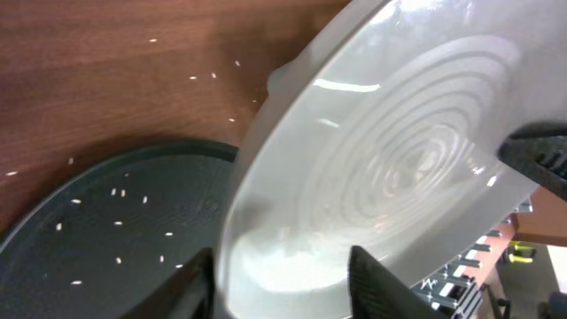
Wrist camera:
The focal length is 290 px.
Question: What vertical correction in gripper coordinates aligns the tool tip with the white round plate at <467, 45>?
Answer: 6.3cm up

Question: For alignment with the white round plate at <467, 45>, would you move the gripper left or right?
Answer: right

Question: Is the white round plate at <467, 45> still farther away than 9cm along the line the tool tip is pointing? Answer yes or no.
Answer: no

